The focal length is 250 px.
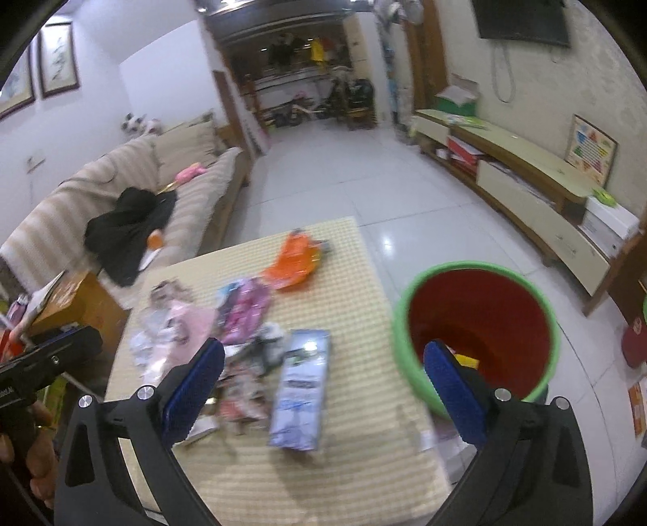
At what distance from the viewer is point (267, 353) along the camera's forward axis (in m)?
0.298

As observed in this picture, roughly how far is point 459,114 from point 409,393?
1.948m

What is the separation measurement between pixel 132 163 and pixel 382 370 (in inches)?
67.79

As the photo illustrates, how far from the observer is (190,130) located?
1.399 metres

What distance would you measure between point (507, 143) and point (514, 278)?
1.171 metres

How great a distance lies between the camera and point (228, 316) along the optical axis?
34.3 cm

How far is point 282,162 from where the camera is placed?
230.2 centimetres

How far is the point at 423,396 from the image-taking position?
0.227 meters

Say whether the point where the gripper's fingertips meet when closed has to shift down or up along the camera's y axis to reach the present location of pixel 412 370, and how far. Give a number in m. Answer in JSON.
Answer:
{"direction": "down", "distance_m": 0.069}

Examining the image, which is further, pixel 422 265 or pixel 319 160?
pixel 319 160

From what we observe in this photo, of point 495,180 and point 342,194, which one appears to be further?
point 342,194

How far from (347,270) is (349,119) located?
3032mm

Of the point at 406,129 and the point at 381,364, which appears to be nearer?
the point at 381,364

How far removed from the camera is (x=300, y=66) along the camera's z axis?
334.4 centimetres

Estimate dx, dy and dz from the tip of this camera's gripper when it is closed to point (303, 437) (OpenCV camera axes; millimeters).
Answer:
(-21, 130, 80)

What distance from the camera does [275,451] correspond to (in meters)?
0.228

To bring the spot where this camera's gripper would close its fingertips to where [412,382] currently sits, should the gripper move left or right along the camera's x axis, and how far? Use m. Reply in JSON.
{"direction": "right", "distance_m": 0.096}

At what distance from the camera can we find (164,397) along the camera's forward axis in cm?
6.2

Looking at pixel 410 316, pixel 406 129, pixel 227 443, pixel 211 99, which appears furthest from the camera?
pixel 406 129

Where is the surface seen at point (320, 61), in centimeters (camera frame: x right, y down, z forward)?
(-6.1, -362.9, 313.6)

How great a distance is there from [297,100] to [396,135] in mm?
2427

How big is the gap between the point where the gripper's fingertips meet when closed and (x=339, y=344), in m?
0.203

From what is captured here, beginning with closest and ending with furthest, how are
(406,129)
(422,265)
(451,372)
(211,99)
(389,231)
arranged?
(451,372) < (422,265) < (389,231) < (211,99) < (406,129)

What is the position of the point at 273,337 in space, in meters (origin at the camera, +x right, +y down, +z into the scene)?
(-0.061, 0.080, 0.294)

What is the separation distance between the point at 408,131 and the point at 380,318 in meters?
2.407

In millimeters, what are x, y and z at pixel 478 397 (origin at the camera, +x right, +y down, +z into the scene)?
(51, 41, 62)

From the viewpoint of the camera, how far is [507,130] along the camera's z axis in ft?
3.672
